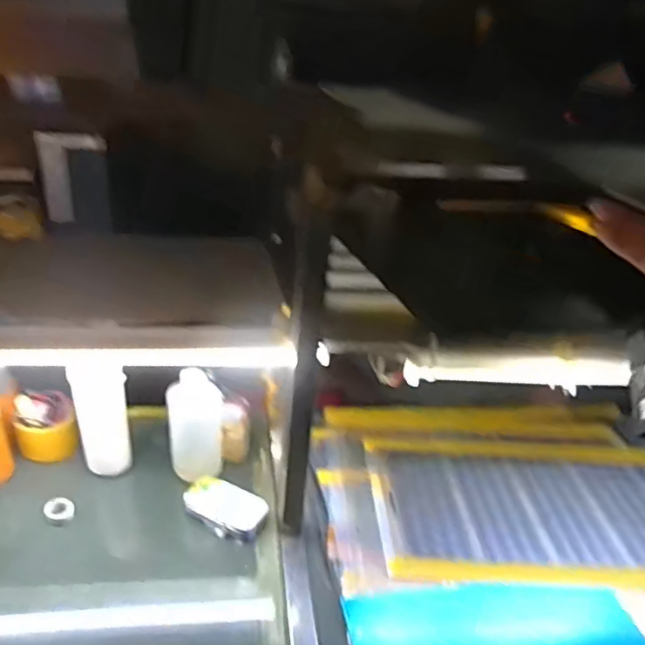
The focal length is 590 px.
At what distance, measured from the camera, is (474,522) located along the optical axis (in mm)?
816

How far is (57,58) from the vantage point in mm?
1853

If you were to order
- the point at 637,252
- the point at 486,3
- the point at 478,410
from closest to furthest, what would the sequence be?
the point at 637,252 < the point at 478,410 < the point at 486,3

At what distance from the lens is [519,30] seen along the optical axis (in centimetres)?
228.5

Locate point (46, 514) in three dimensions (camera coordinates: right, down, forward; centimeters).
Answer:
(-36.2, 25.4, 70.7)

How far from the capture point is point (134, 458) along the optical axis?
2.695 feet

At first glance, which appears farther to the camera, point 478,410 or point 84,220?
point 84,220

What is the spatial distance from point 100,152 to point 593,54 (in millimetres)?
1603

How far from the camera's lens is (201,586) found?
655 mm

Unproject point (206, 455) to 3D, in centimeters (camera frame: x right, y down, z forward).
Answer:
(-17.0, 19.7, 81.6)

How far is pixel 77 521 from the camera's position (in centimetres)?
72.4

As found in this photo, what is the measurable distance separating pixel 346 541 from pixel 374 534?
39mm

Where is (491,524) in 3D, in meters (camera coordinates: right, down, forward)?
(0.231, 0.288, 0.815)

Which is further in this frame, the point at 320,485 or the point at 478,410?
the point at 478,410

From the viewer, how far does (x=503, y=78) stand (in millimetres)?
2329

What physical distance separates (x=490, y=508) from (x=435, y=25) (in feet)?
6.715

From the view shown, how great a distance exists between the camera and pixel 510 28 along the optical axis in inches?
89.54

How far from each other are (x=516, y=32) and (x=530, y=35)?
0.047 meters

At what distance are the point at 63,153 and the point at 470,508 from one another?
1226 millimetres

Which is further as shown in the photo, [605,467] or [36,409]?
[605,467]

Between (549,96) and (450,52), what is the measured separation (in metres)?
0.405

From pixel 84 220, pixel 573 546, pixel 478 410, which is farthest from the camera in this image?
pixel 84 220

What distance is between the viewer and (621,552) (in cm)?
79.6
